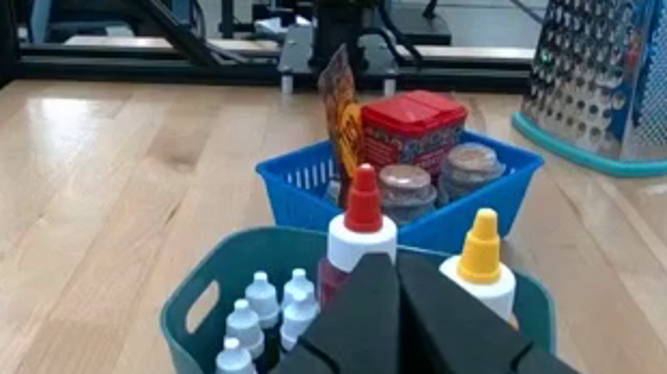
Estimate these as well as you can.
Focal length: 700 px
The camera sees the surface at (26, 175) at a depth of 54 centimetres.
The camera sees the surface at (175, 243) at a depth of 45 centimetres.
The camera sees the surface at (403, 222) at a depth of 40 centimetres.
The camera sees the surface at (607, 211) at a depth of 51 centimetres.
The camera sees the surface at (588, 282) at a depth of 43 centimetres.
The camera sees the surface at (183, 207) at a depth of 50 centimetres.
